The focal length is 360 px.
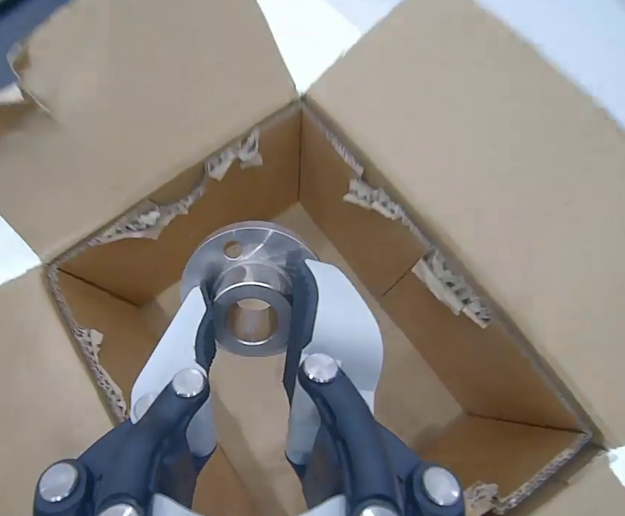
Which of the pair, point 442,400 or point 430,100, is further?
point 442,400

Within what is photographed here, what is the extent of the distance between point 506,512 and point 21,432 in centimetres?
29.5

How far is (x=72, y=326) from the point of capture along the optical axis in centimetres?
22.7

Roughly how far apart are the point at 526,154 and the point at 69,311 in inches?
13.01

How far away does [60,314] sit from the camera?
0.225 meters

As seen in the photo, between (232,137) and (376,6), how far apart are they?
4.873 feet

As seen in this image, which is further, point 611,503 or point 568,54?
point 568,54

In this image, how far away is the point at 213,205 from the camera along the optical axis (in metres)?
0.322

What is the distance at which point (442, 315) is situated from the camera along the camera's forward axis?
290 millimetres

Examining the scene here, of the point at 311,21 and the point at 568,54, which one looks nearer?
the point at 311,21

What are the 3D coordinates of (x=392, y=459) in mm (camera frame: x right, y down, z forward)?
(17, 43, 76)

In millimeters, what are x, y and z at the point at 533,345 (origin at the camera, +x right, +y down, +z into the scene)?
(134, 55, 229)

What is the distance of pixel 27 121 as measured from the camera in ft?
0.698

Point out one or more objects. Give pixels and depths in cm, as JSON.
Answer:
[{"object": "flange", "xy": [236, 249], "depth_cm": 12.5}, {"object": "box", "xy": [466, 127], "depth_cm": 26.0}]

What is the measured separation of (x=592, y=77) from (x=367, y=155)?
1.541 m

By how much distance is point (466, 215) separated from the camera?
25.0 centimetres

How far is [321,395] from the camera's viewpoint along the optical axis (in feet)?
0.264

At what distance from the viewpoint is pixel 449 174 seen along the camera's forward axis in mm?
257
